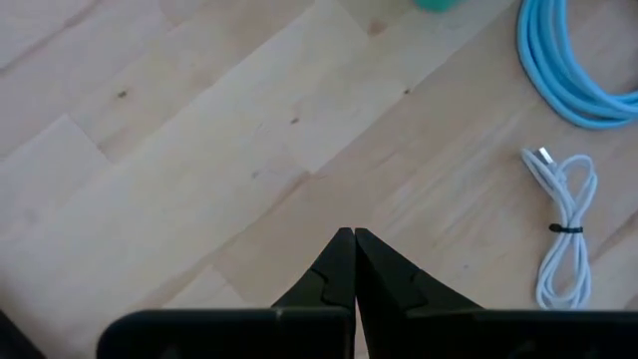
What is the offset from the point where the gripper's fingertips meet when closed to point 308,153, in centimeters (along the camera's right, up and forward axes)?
(-2.0, 4.0, 12.0)

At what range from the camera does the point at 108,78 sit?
0.715ft

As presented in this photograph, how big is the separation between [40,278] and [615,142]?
431mm

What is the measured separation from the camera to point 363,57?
9.22 inches

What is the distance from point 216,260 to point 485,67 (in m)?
0.243

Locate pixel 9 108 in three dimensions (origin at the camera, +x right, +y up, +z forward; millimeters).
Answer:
(-207, 49, 212)

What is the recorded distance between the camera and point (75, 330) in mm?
213

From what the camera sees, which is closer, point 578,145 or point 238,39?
point 238,39

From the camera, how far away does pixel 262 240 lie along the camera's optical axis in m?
0.225

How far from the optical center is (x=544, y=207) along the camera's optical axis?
24.4 centimetres

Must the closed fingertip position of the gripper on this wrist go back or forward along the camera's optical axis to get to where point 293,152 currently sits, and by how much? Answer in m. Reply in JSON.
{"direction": "forward", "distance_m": 0.119}

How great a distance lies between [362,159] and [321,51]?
3.26 inches

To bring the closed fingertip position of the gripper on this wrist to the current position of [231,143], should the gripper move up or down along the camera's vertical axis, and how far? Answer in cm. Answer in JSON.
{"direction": "up", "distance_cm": 4.6}

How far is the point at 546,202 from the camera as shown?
24.5 cm

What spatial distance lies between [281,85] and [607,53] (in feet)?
0.844

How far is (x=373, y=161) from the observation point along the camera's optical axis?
0.765 ft

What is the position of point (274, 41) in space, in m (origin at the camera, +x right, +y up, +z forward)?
(-0.034, 0.100, 0.229)

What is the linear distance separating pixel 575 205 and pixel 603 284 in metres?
0.079

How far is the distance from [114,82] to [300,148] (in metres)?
0.135

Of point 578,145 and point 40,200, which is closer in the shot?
point 40,200

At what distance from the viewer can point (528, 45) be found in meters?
0.242

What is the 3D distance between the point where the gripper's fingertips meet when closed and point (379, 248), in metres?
0.023

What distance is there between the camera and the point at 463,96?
0.241 metres

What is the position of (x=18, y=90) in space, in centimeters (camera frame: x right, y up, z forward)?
(-20.2, 6.1, 21.3)
